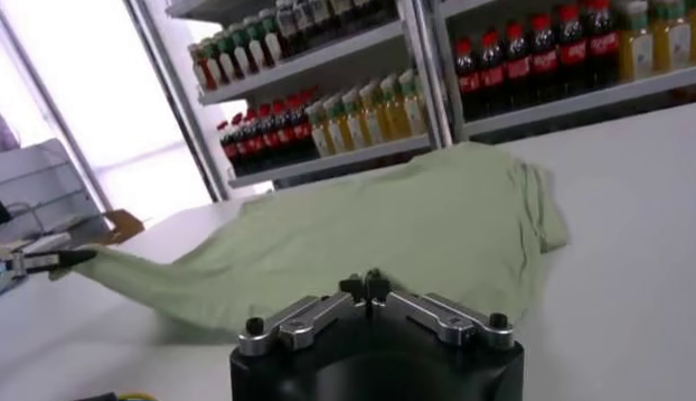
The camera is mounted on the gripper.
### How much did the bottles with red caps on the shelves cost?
The photo doesn't show their price, so I can't tell.

### Report the depth value at the spot at (x=19, y=126). Roughly is fine. Don't use digits.
Two hundred eighty-two centimetres

### Let me know the depth of the spot at (x=85, y=143). Roughly is fine. Don't use digits.
Two hundred seventy-nine centimetres

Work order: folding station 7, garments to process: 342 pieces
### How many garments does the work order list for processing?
342 pieces

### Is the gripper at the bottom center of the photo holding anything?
No, its fingers appear closed with nothing visibly held between them.

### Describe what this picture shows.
A green piece of fabric that looks like a garment lies on a white table, with a black and silver gripper in front, another gripper pulling at the fabric on the left, and shelves of bottles behind.

